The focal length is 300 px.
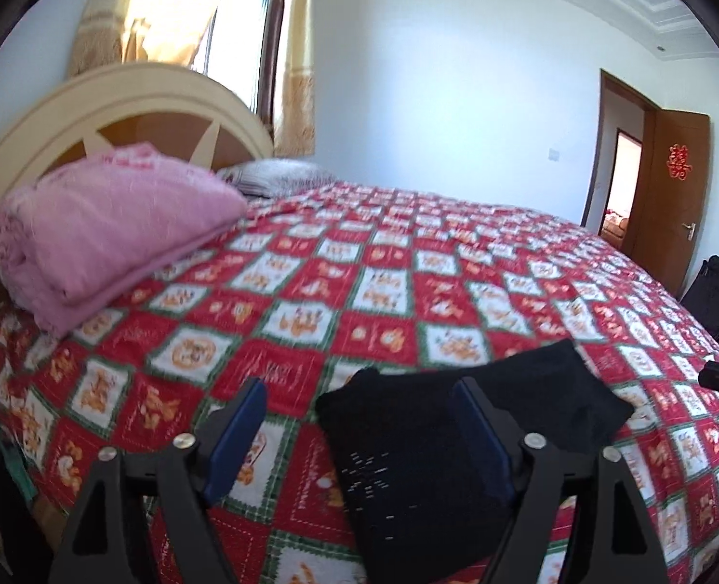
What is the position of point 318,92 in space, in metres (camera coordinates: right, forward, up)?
(-0.326, 1.984, 1.622)

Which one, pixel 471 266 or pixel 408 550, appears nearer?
pixel 408 550

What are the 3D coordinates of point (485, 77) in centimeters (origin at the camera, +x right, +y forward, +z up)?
(98.7, 171.5, 170.6)

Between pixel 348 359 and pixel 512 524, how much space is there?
0.27 m

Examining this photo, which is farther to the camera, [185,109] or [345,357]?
[185,109]

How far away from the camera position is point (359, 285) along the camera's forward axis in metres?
0.46

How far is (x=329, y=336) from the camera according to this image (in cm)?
33.7

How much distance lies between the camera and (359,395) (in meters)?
0.22

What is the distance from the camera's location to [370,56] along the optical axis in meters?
1.78

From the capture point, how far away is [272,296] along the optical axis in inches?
15.86

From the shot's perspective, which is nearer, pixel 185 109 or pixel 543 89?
pixel 185 109

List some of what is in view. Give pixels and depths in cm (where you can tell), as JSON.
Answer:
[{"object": "red patterned bedspread", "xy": [367, 288], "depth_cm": 45.3}, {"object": "black bag", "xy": [716, 298]}, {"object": "brown door", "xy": [675, 187]}, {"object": "cream headboard", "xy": [126, 99]}, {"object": "black pants", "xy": [414, 455], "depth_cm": 18.5}, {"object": "folded pink blanket", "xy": [106, 226]}]

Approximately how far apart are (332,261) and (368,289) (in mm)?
119

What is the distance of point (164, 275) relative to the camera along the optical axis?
0.43m

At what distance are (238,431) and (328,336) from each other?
25.8 centimetres

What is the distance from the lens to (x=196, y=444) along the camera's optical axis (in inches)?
2.50

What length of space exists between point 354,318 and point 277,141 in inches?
61.36

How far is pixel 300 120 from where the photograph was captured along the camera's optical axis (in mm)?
1575
